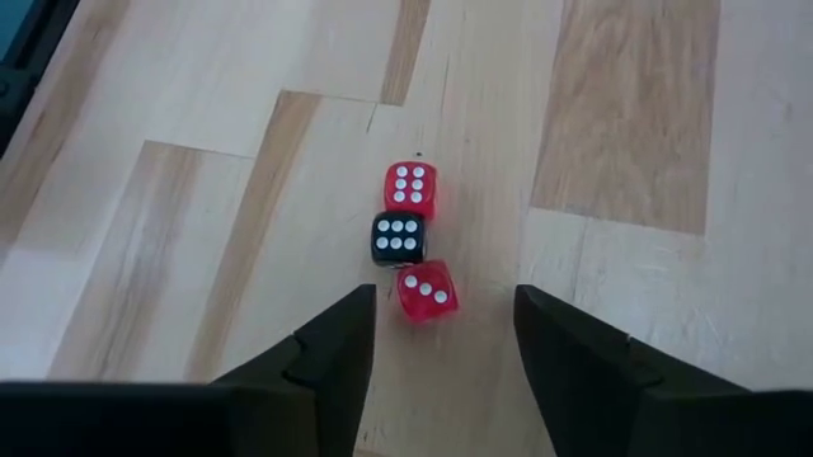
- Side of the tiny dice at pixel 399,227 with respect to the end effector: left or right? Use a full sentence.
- In the photo, the tiny dice at pixel 399,227 is found to the left of the gripper.
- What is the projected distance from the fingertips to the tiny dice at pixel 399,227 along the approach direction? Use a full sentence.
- For the fingertips to be even with the tiny dice at pixel 399,227, the arm must advance 0.3 inches.
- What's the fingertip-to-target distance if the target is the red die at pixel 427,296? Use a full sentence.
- Right now, the red die at pixel 427,296 is 0.3 inches from the gripper tips.
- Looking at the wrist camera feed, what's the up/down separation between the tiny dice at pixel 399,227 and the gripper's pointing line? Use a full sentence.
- To bring the jaws onto the tiny dice at pixel 399,227 vertically in the wrist view, the gripper should travel 0.7 inches up.
